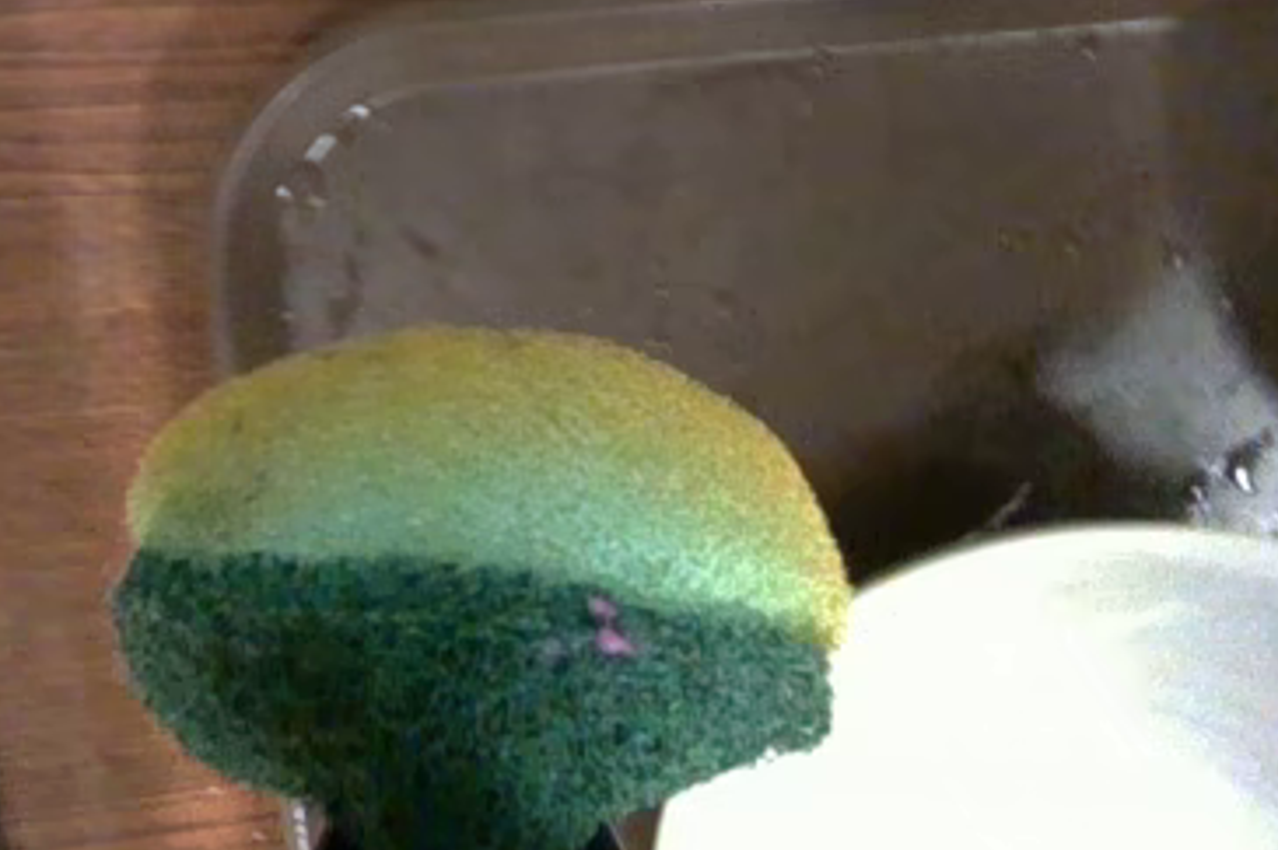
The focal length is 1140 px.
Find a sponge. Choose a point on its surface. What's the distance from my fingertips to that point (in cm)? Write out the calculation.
Where the fingertips would meet: pixel (468, 782), depth ≈ 9.5 cm
Sponge: pixel (488, 589), depth ≈ 7.3 cm
Forward = object depth - fingertip depth = 7.3 - 9.5 = -2.2 cm
Right of the fingertips ≈ 0.2 cm
Down from the fingertips ≈ -2.0 cm
Straight-line distance = √(forward² + right² + down²) = √((-2.2)² + 0.2² + (-2.0)²) = 3.0 cm
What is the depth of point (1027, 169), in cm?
23.6
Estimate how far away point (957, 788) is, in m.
0.262
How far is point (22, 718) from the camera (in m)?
0.256
